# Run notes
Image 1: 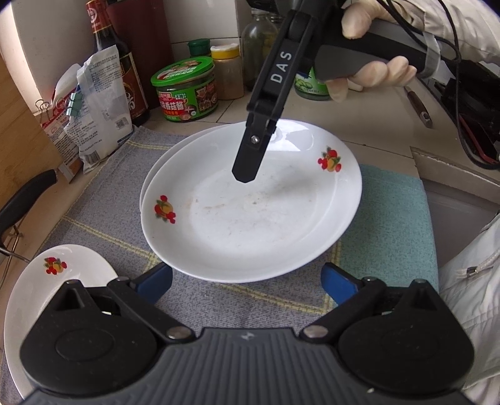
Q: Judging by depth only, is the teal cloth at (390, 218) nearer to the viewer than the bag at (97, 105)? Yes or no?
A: Yes
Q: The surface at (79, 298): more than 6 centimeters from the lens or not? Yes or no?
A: Yes
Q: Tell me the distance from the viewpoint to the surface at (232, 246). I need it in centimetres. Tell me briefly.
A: Maybe 18.0 centimeters.
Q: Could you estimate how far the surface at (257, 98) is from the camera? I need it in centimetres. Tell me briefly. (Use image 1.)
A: Close to 11.6 centimeters.
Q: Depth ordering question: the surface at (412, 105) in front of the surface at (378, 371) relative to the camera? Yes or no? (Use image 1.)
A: No
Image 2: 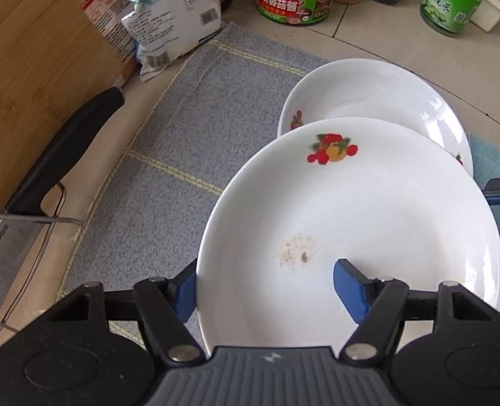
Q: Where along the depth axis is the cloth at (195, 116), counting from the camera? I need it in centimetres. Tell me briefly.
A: Close to 27.5 centimeters.
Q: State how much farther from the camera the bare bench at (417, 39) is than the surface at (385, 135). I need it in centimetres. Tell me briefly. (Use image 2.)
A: By about 16.3 centimeters.
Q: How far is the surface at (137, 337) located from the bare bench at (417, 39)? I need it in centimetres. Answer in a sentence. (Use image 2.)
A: That's roughly 45.8 centimeters.
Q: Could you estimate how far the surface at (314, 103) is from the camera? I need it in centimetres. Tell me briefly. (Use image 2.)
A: 25.2 centimeters, roughly.
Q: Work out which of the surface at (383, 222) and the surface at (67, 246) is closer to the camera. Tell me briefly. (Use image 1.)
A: The surface at (67, 246), I think.
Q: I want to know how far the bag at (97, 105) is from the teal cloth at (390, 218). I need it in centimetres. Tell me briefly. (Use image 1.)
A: Around 39.7 centimeters.
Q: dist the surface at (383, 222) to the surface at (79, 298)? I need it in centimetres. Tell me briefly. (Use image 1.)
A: 24.6 centimeters or so.
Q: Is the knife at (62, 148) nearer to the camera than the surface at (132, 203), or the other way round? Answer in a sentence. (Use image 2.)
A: That would be the knife at (62, 148).
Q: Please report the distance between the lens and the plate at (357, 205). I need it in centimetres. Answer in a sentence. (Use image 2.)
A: The plate at (357, 205) sits about 15.4 centimeters away.
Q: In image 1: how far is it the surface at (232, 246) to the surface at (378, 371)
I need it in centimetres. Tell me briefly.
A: approx 14.8 centimeters
